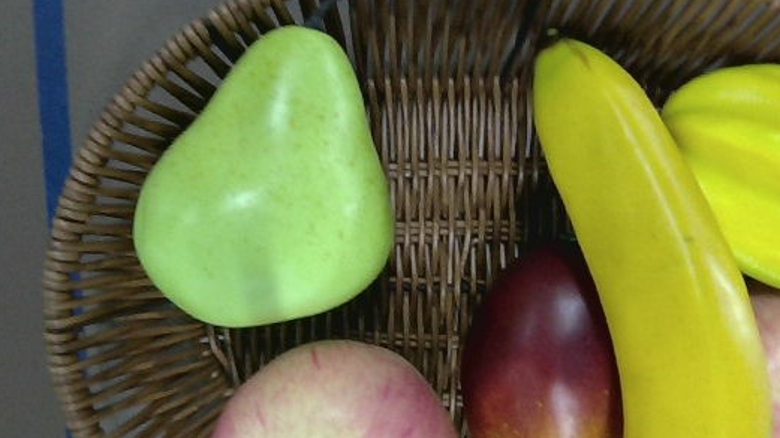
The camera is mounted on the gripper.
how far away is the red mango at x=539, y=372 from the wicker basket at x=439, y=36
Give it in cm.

11 cm

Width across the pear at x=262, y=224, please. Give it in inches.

3 in

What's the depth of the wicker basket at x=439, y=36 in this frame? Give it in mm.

226 mm

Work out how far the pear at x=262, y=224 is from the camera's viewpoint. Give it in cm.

19 cm

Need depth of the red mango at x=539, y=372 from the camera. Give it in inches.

8 in

